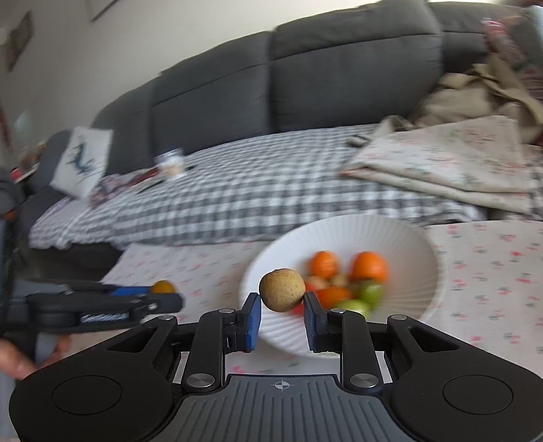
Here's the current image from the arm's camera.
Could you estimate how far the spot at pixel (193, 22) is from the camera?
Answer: 107 centimetres
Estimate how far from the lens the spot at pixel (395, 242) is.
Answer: 31 centimetres
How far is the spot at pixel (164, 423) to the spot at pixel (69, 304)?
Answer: 14 centimetres
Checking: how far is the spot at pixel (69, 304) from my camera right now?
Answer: 13 centimetres
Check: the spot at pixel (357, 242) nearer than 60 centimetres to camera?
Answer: yep
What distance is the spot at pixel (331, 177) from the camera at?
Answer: 46 centimetres
